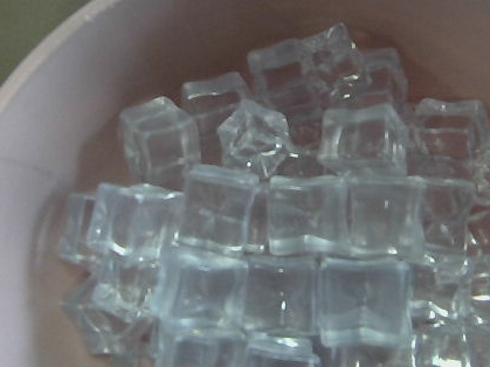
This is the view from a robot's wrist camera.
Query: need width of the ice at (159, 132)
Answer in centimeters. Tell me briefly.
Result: It measures about 2.6 centimeters.
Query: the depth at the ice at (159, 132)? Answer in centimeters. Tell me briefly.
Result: The ice at (159, 132) sits about 18.5 centimeters away.
